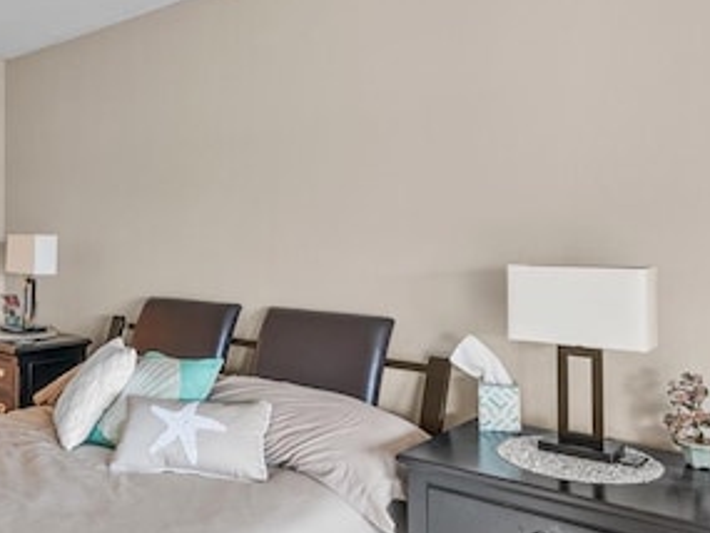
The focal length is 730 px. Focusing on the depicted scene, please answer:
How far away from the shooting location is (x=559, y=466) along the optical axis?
2049mm

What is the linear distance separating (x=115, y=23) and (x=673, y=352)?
9.34 feet

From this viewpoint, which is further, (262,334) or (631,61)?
(262,334)

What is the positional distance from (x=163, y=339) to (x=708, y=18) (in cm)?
224

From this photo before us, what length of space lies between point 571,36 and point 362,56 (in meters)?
0.73

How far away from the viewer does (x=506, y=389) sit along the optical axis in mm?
2383

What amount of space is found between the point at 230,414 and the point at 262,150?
4.04 feet

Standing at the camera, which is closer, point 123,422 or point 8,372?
point 123,422

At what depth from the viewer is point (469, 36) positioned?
2.57m

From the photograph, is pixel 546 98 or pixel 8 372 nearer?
pixel 546 98

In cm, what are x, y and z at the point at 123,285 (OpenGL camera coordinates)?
(-117, -10, -355)

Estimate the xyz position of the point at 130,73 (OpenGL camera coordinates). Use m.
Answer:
(-1.13, 0.97, -3.51)

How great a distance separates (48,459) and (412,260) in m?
1.41

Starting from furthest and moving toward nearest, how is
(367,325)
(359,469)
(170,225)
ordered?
(170,225), (367,325), (359,469)

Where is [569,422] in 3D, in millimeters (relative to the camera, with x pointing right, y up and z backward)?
(602, -458, -2386)

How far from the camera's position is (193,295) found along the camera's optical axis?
10.8ft

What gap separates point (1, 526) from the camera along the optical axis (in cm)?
167

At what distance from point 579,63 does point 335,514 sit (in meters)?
1.52

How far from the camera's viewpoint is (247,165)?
122 inches

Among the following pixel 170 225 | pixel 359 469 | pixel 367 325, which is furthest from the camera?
pixel 170 225

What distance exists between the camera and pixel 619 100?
7.71 feet

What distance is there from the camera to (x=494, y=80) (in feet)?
8.32

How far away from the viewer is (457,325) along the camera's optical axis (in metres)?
2.63
